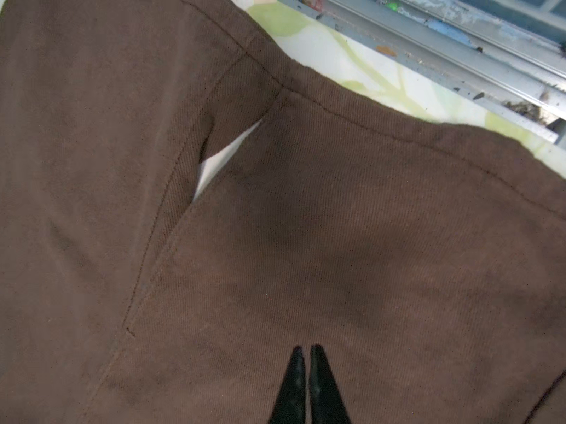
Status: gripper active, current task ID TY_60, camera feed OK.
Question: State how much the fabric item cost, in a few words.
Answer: Can't tell from the photo.

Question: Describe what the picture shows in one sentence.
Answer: A brown stitched garment with a gap along a seam lies on a white and green patterned surface, with dark gripper tips at the bottom and metal rails at the top right.

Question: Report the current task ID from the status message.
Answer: The current task ID is TY_60.

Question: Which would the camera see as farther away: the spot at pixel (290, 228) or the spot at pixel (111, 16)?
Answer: the spot at pixel (111, 16)

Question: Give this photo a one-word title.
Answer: Garment

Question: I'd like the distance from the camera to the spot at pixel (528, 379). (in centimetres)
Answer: approx. 9.9 cm

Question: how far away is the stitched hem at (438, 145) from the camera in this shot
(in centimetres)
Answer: approx. 11.6 cm

